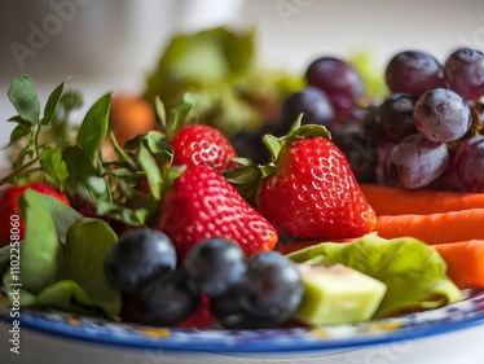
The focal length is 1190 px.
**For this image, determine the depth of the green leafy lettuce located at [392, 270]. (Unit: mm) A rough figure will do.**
342mm, roughly.

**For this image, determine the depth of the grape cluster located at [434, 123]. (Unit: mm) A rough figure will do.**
375mm, roughly.

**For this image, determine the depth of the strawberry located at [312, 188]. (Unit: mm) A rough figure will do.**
359mm, roughly.

